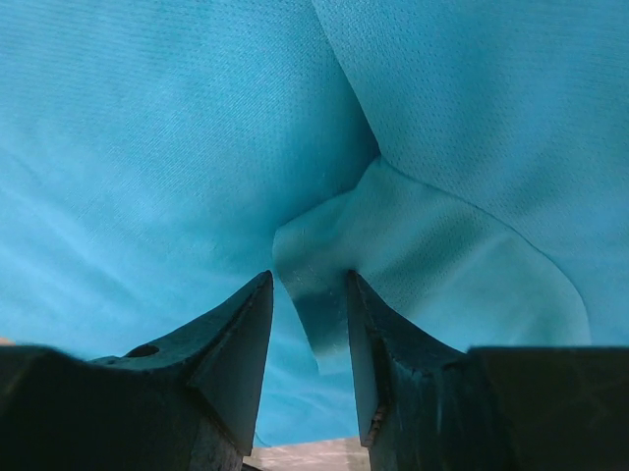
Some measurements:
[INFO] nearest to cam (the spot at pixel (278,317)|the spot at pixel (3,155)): The spot at pixel (3,155)
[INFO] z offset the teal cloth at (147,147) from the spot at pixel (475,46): 3 cm
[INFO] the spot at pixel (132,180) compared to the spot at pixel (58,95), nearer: The spot at pixel (58,95)
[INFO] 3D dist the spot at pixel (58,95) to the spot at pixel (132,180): 3 cm
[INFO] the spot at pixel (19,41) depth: 11 cm
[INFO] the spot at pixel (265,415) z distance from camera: 27 cm
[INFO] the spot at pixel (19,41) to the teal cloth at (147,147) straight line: 4 cm
